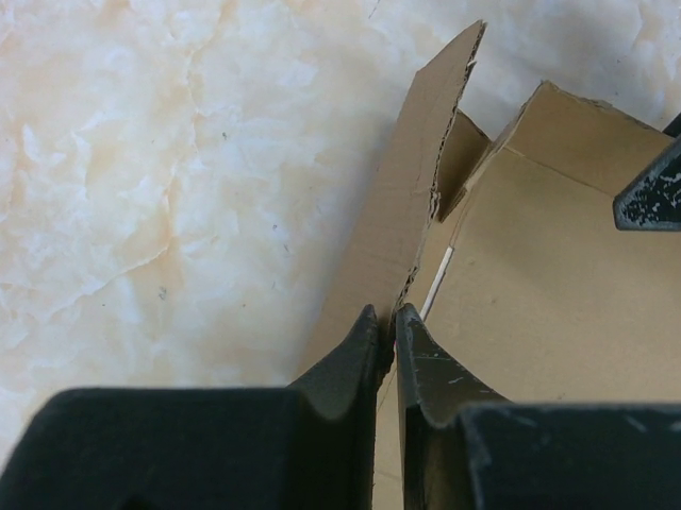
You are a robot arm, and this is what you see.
Question: Distance from camera to point (389, 73): does it exceed 100 millimeters?
Answer: Yep

Question: Depth of point (130, 289) from the viewer? Tell me briefly.
Answer: Measured from the camera, point (130, 289) is 246 millimeters away.

Question: How far off is point (63, 157) from point (401, 75)? Tell me briefly.
Answer: The distance from point (401, 75) to point (63, 157) is 180 millimeters.

Question: How far away from the viewer does point (436, 43) sit? Tell me briefly.
Answer: Point (436, 43) has a depth from the camera of 241 millimeters.

